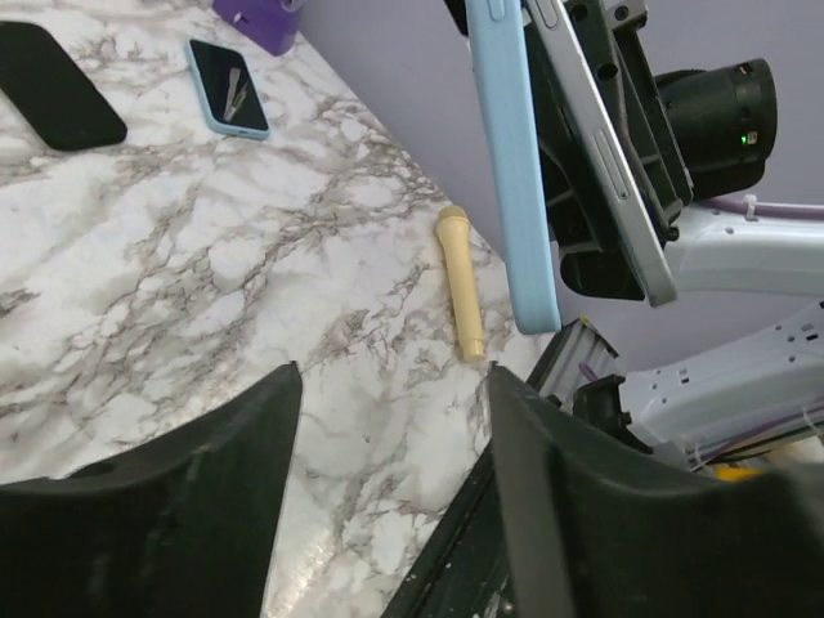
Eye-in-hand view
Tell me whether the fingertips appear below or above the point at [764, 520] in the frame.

In the frame, the fingertips are above the point at [764, 520].

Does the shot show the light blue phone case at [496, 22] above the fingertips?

Yes.

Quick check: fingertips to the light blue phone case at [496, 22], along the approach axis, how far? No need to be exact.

Roughly 0.05 meters ahead of the tips.

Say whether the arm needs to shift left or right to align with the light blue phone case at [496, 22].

I'm going with right.

